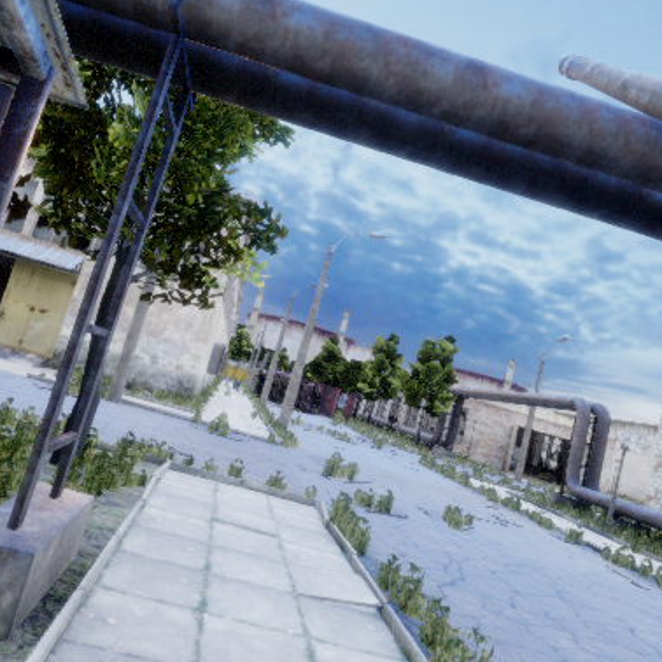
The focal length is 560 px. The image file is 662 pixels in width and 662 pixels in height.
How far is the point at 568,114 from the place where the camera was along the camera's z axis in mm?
4881

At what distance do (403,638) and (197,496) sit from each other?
464 centimetres

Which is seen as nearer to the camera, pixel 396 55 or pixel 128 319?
pixel 396 55

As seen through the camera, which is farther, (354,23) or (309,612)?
(309,612)

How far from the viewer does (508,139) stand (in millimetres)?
5071

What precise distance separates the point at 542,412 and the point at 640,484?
19.3 metres

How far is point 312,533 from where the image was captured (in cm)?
921

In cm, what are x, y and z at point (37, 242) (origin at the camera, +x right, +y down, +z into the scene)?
(-1329, -403, 2416)

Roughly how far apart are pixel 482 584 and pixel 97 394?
6.84 metres

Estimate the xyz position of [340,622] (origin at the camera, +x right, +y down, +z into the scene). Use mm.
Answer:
(65, 2965, 5928)

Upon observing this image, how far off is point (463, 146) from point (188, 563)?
536 cm

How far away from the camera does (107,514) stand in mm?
7054

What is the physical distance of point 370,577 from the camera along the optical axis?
7288mm

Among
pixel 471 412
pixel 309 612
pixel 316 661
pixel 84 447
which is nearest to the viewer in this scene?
pixel 316 661

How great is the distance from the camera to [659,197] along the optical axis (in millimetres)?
6086

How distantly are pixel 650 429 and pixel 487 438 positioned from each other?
75.4 ft

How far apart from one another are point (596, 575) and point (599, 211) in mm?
9931

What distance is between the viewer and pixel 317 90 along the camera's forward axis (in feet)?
18.0

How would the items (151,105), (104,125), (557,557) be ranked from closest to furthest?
(151,105) < (104,125) < (557,557)

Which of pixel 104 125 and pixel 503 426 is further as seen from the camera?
pixel 503 426

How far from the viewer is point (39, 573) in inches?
162

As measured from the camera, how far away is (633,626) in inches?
373

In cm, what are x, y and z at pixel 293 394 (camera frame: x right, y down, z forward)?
(-181, 279, 2531)
